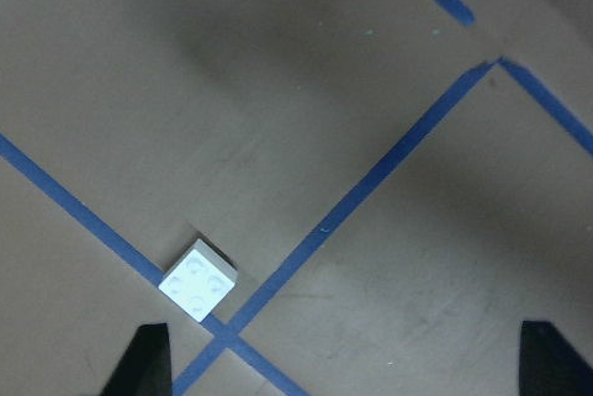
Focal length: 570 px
> For a two-finger grasp, how wide is the block?
Approximately 0.04 meters
> depth of the block
Approximately 0.34 meters
